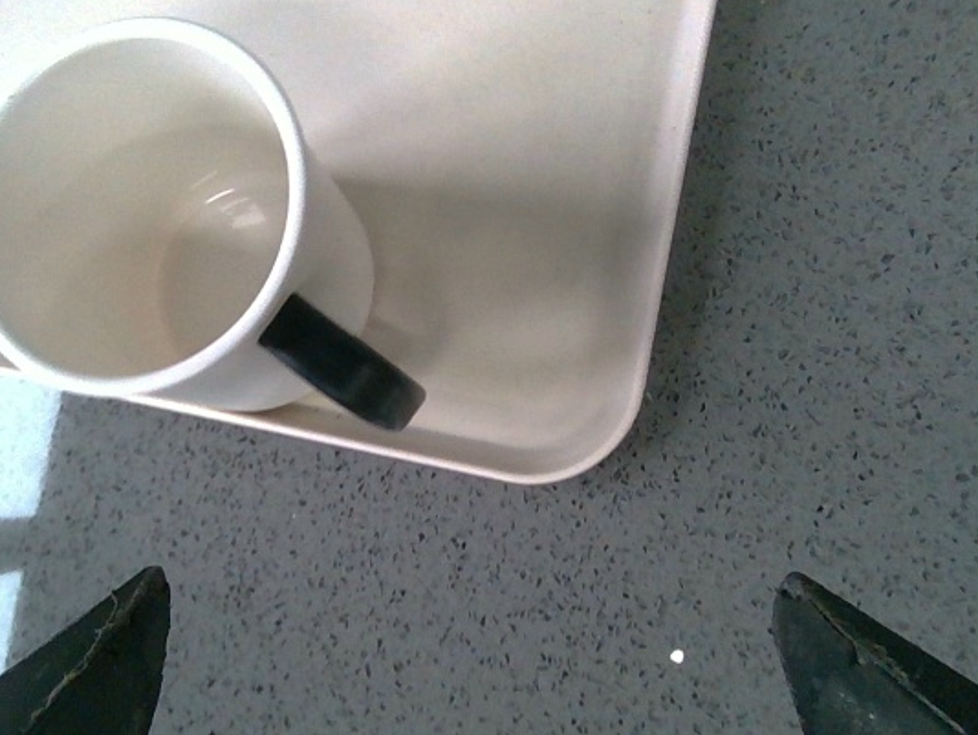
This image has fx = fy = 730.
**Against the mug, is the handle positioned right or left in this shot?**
right

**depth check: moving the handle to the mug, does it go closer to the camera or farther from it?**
farther

